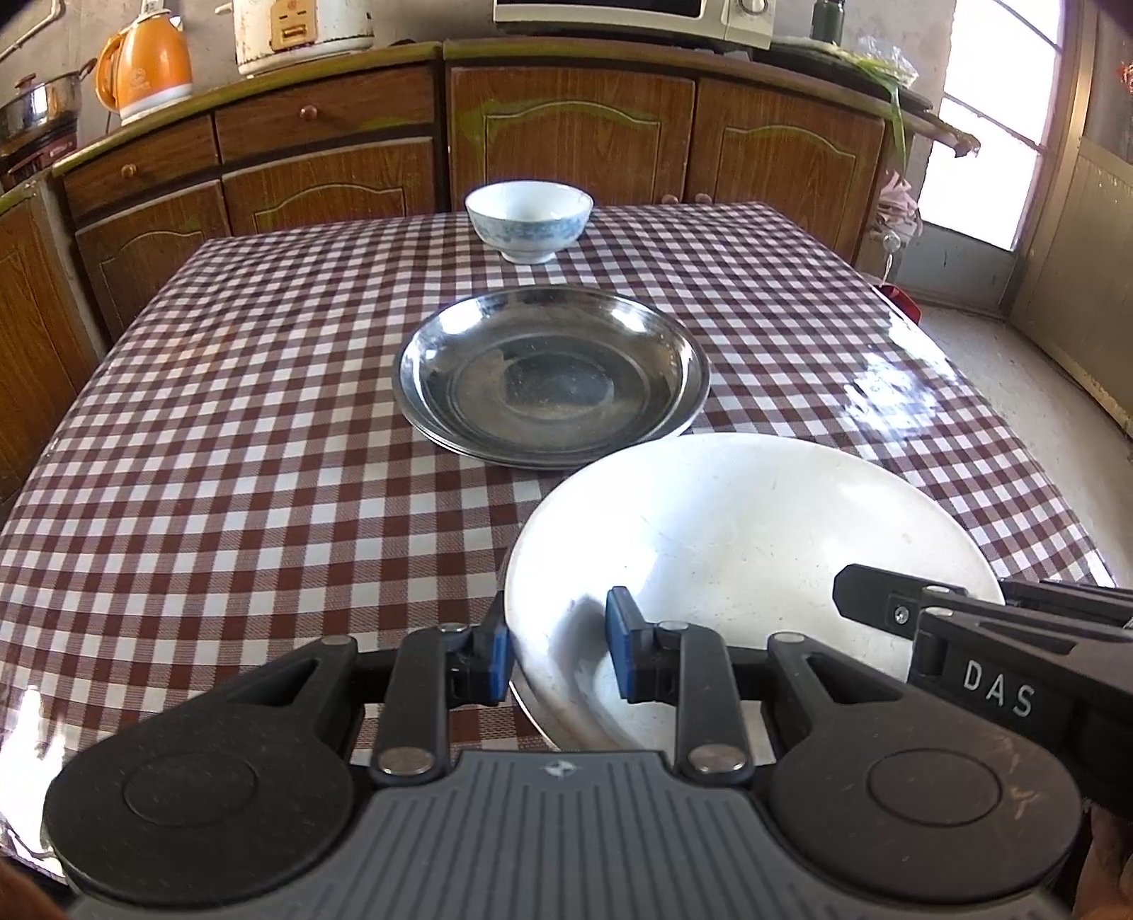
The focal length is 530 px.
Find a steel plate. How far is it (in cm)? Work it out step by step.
Location: (540, 375)
Opposite edges: (394, 377), (709, 377)
Span in pixels = 709 − 394 = 315 px
True span ≈ 20.4 cm
Distance from the camera = focal length × true span ÷ span in pixels = 530 × 20.4 ÷ 315 = 34.3 cm
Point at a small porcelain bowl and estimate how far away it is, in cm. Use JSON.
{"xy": [529, 221], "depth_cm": 43.8}
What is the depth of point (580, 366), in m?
0.376
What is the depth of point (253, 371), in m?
0.375
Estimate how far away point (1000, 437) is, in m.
0.350
